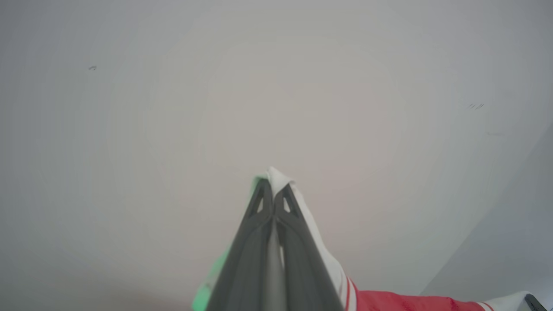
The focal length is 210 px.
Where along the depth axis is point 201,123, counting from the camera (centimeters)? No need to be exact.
28 cm.
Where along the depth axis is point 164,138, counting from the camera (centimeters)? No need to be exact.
29 cm.
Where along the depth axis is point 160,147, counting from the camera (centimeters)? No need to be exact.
29 cm.
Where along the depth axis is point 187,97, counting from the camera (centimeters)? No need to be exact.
28 cm.
